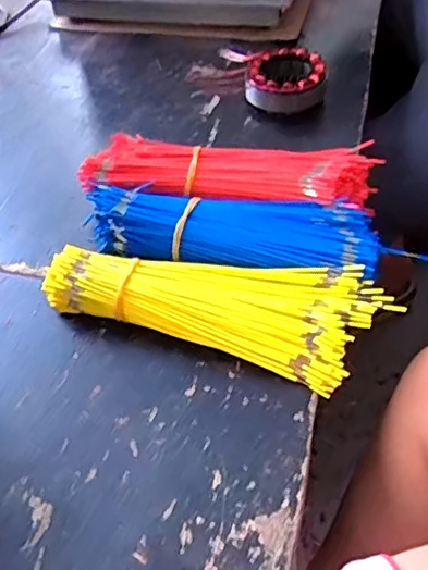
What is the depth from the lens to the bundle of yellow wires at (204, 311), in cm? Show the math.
Edge pixels: (63, 247), (354, 339)
Real size across the view ≈ 24.2 cm
Apparent size = sqrt((354 - 63)^2 + (339 - 247)^2) = 305 px
Focal length ≈ 620 px
Depth = focal length * real size / apparent size = 620 * 24.2 / 305 = 49.2 cm
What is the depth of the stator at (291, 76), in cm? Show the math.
Edge pixels: (244, 80), (327, 80)
Real size across the view ≈ 9.1 cm
Apparent size = 327 - 244 = 83 px
Depth = focal length * real size / apparent size = 620 * 9.1 / 83 = 68.0 cm
